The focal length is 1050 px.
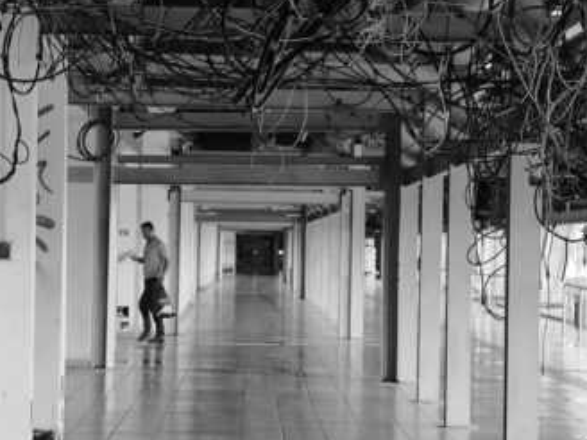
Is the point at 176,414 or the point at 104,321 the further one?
the point at 104,321

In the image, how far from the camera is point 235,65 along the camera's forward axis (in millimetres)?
5402

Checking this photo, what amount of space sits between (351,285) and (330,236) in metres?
4.76

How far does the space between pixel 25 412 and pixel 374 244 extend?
34.1 metres

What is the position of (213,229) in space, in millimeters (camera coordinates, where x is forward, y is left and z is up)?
(36139, 2751, -339)

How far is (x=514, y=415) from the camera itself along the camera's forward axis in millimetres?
6328

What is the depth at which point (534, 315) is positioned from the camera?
6.34 m

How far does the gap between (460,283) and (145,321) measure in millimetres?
6870

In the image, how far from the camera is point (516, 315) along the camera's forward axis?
6357 millimetres

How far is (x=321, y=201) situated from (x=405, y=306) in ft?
21.8

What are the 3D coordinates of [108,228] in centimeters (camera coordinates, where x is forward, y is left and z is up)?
(1133, 201, -9)

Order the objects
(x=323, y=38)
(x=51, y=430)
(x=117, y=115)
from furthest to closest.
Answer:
(x=117, y=115) > (x=51, y=430) > (x=323, y=38)

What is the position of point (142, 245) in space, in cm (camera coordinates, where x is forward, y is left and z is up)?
(1615, 234, -40)

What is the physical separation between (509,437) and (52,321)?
2.97 metres

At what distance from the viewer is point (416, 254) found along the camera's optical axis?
10.7 meters

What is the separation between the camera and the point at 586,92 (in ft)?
14.4

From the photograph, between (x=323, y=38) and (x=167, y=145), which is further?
(x=167, y=145)

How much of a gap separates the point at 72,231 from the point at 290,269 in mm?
22429

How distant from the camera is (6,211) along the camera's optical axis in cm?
584

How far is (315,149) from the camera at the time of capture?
51.8 ft

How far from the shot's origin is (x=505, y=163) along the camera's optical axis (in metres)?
6.48

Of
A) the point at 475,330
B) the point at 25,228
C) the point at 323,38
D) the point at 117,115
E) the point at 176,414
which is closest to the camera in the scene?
the point at 323,38

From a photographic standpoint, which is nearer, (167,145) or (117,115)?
(117,115)
